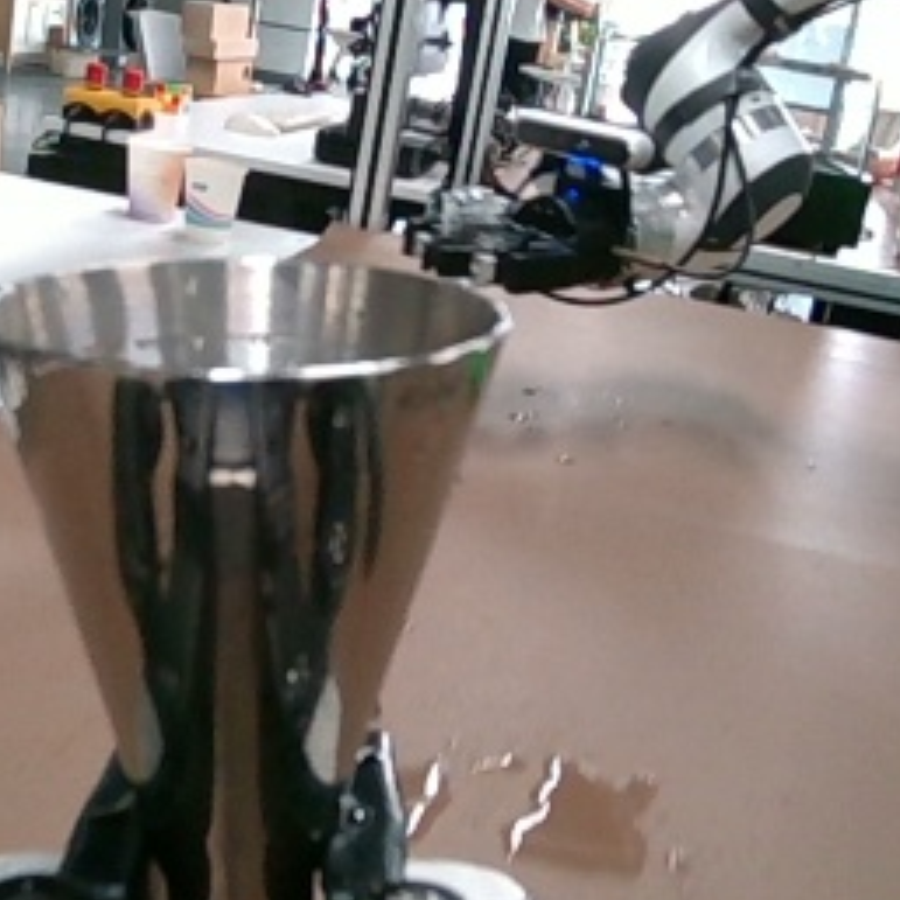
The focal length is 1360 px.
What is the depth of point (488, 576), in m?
0.712
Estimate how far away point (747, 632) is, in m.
0.693
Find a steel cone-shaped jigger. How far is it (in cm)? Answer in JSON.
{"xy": [236, 428], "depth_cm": 9.8}
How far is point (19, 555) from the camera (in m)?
0.645
